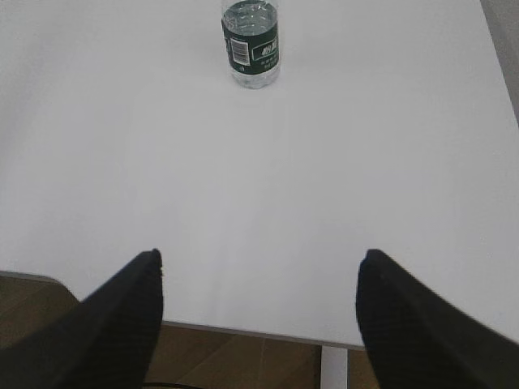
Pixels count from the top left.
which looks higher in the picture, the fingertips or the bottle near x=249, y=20 the bottle near x=249, y=20
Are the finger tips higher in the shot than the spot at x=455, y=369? yes
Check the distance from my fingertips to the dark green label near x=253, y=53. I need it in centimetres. 35.1 cm
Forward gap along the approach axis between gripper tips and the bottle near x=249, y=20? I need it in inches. 13.3 in
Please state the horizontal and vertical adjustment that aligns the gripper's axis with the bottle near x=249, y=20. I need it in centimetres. left: 0.2 cm / up: 5.3 cm
